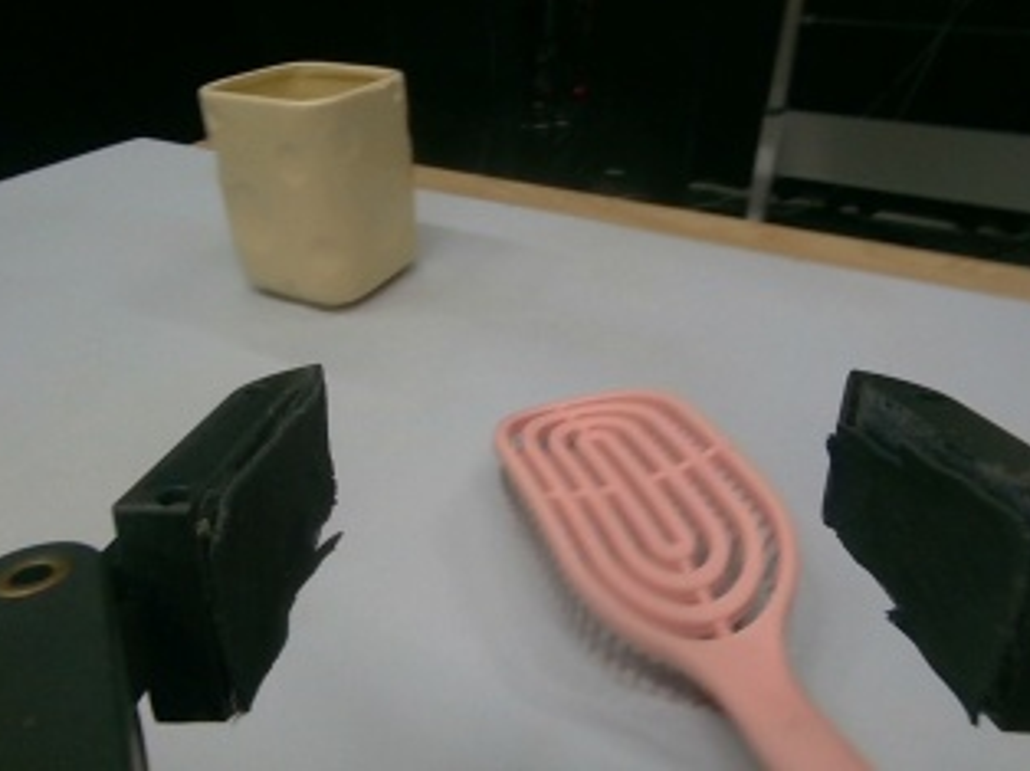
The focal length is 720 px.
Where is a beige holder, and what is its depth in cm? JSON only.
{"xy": [303, 119], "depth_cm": 32.7}
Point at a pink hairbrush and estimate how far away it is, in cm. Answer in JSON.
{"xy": [660, 516], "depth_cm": 21.9}
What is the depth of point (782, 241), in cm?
50.8
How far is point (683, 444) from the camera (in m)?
0.241
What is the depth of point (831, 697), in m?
0.201
